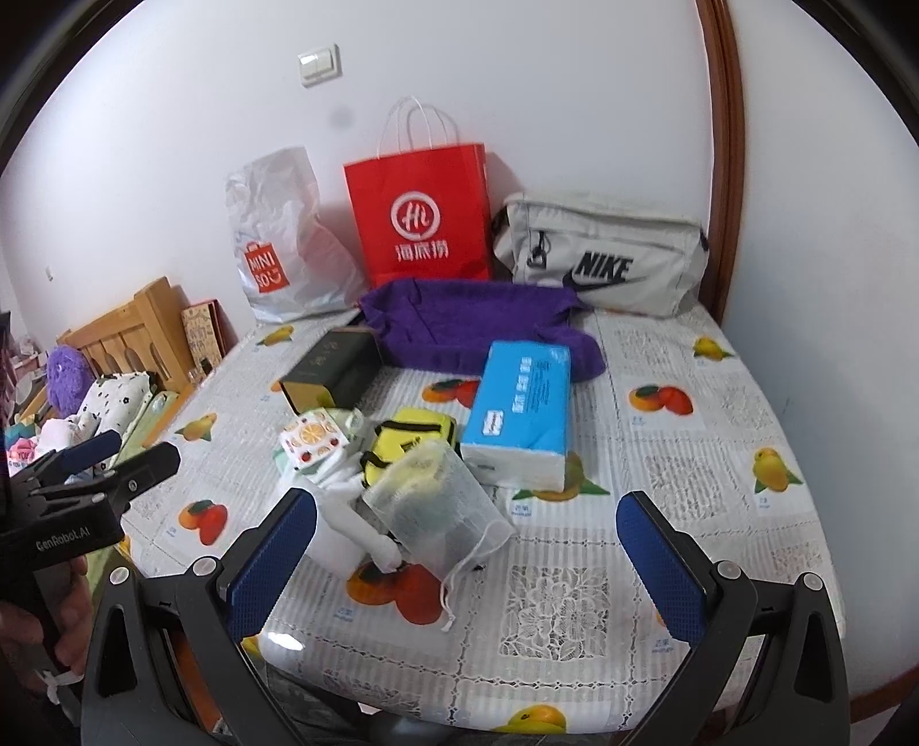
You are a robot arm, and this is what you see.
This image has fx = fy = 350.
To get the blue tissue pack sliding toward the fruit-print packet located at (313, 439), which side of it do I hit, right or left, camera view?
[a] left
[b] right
[b] right
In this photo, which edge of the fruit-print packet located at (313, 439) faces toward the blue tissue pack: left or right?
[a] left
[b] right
[b] right
